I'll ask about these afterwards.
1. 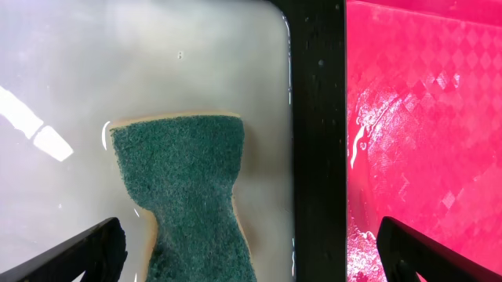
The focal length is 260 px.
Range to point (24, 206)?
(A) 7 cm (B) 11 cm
B
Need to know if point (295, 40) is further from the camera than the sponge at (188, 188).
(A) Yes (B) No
A
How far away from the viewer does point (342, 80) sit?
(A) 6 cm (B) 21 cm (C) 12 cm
C
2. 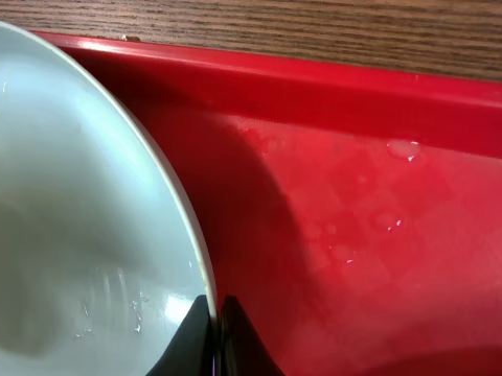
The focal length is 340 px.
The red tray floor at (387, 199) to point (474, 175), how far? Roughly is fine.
2 cm
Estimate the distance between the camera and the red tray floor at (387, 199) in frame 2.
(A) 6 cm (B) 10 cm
B
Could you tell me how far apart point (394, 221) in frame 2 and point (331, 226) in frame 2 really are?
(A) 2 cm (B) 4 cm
A
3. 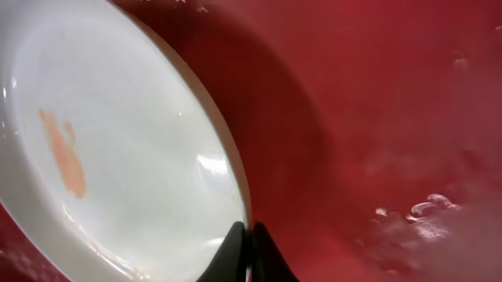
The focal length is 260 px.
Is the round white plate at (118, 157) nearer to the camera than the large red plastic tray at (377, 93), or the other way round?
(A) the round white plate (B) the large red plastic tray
B
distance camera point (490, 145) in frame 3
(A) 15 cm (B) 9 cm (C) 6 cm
B
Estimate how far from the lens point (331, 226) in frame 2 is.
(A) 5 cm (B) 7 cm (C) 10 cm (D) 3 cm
C
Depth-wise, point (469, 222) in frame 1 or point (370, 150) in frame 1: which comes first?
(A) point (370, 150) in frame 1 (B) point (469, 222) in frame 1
A
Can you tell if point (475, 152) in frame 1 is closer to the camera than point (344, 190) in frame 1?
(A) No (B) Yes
A
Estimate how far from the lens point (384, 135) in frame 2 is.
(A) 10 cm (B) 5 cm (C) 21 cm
A
